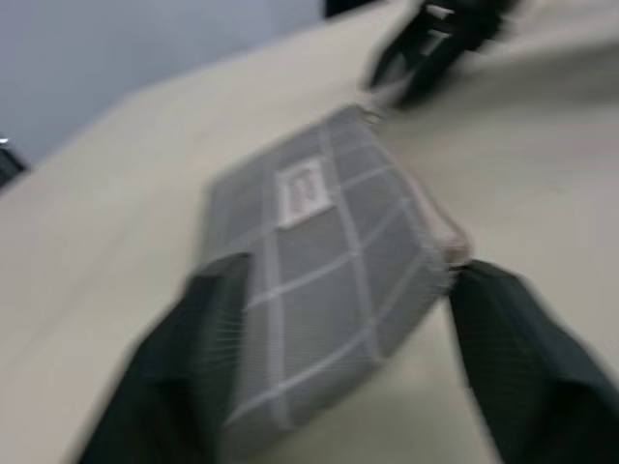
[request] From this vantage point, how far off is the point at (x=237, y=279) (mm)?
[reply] Depth: 86 millimetres.
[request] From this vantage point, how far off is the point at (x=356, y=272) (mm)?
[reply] Depth: 121 millimetres.
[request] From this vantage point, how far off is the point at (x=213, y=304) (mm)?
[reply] Depth: 72 millimetres.
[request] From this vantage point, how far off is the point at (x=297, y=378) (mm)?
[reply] Depth: 102 millimetres.
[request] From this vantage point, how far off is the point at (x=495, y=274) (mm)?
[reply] Depth: 80 millimetres.
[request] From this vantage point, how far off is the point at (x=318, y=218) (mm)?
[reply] Depth: 162 millimetres.
